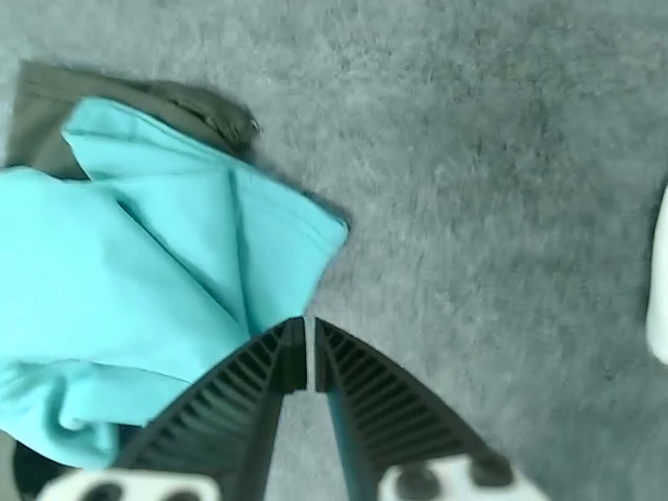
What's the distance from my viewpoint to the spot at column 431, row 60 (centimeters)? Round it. 22 centimeters
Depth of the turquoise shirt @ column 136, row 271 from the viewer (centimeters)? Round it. 20 centimeters
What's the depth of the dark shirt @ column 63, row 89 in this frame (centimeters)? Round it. 22 centimeters
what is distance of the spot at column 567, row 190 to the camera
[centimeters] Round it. 23 centimeters
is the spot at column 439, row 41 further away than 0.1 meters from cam yes
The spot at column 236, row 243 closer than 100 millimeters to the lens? no
